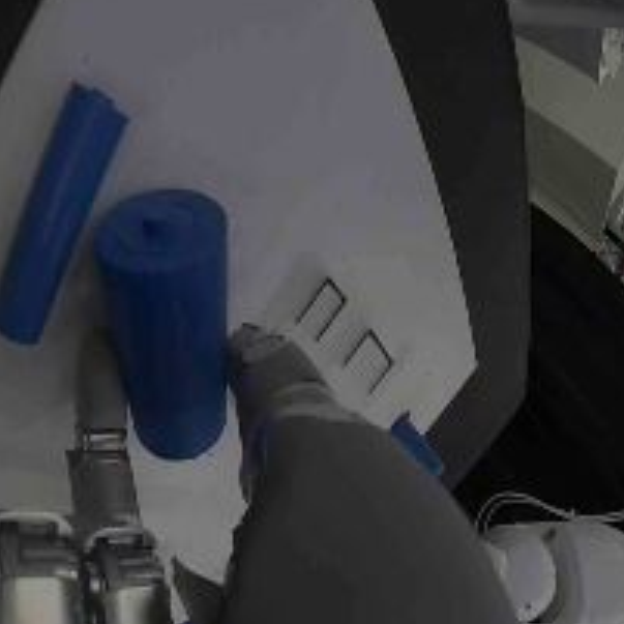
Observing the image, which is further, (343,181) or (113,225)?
(343,181)

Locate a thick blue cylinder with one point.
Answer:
[166, 312]

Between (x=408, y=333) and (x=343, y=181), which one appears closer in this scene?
(x=343, y=181)

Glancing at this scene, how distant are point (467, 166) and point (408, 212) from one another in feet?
0.170

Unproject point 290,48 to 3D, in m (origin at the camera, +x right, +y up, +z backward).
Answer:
(-0.003, 0.065, -0.125)

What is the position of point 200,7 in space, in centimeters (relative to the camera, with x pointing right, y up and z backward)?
(-2.4, 6.5, -10.1)

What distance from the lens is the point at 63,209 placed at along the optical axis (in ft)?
0.262

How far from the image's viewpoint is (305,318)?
0.167m

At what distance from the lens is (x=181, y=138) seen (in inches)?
4.44

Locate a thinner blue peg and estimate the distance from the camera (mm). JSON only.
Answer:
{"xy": [54, 212], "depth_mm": 79}

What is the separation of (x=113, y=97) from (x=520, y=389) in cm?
67.3

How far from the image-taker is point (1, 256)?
0.279 feet

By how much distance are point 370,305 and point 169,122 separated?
0.431 feet

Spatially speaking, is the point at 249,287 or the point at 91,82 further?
the point at 249,287

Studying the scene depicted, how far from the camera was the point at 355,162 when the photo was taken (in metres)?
0.165

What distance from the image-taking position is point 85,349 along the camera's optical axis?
11.2 cm

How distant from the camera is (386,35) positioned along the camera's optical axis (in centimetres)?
15.0

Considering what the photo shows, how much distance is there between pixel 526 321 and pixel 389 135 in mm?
362

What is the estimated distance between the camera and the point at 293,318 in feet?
0.587
